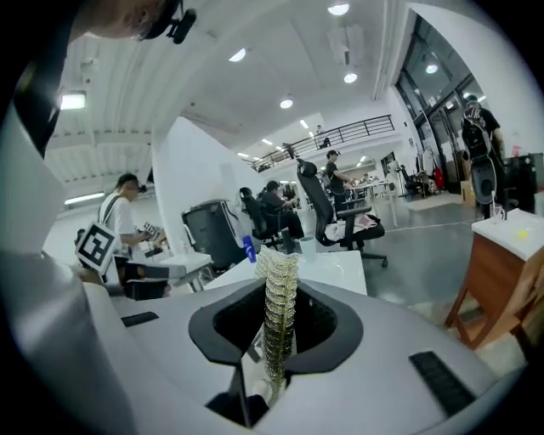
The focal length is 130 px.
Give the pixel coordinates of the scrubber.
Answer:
(279, 279)

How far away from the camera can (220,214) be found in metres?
1.661

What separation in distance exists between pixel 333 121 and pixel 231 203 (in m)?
5.993

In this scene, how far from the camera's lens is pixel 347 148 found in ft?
15.734

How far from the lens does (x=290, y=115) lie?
17.042ft

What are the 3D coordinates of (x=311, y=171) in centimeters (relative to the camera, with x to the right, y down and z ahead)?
(30.4, -41.8, 111.7)

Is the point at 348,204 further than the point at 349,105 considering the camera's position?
No

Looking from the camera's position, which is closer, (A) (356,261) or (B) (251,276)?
(A) (356,261)

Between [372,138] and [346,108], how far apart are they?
5.955 ft

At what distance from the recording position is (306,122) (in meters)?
5.340

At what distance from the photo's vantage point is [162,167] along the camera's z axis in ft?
4.670

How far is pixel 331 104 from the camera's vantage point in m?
4.399

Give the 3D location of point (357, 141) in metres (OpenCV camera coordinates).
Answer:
(3.364, -3.211, 4.488)

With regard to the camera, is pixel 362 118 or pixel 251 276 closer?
pixel 251 276

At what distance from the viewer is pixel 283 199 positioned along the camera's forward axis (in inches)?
80.04

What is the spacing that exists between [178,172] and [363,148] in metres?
6.346

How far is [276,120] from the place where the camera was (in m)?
5.429

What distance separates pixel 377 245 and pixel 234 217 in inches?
80.63
